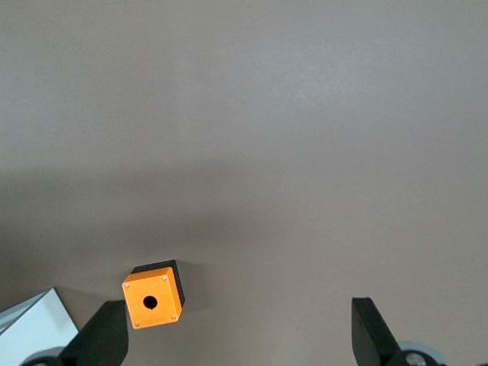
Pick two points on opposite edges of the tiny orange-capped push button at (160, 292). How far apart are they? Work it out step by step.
Physical span ≈ 8.5 cm
Edges: (126, 301), (181, 288)
Span in pixels = √((181 - 126)² + (301 - 288)²) = 57 px
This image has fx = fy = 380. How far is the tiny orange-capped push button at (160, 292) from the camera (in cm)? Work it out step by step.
Depth = focal length · physical span / span in pixels = 380 · 8.5 / 57 = 56.7 cm
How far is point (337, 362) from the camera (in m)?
0.67
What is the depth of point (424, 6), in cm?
58.8
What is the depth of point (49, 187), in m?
0.62
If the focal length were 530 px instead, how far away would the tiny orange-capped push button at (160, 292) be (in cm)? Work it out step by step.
Depth = focal length · physical span / span in pixels = 530 · 8.5 / 57 = 79.0 cm
